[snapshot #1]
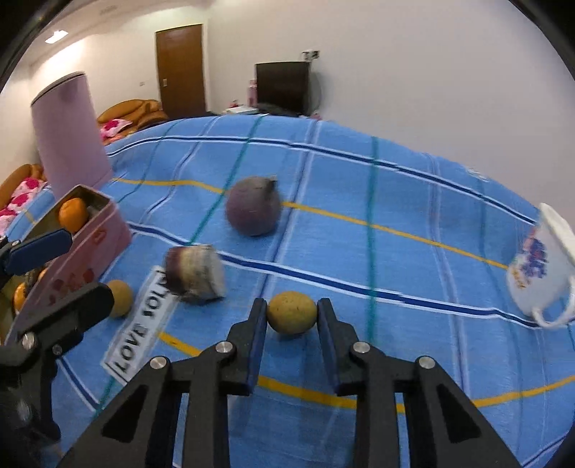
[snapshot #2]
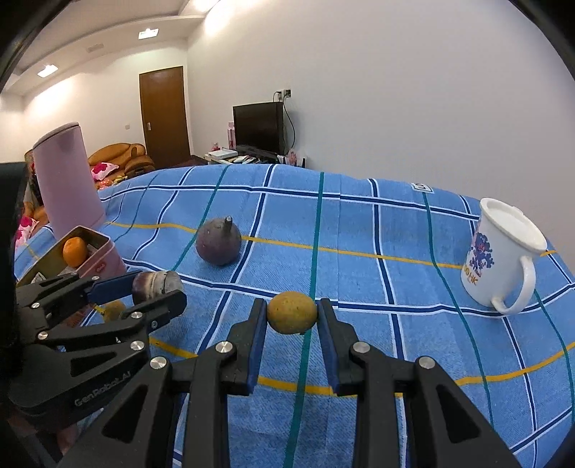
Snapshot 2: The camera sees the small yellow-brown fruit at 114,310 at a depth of 15.1 cm.
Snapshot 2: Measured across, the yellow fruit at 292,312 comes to 2.6 cm.
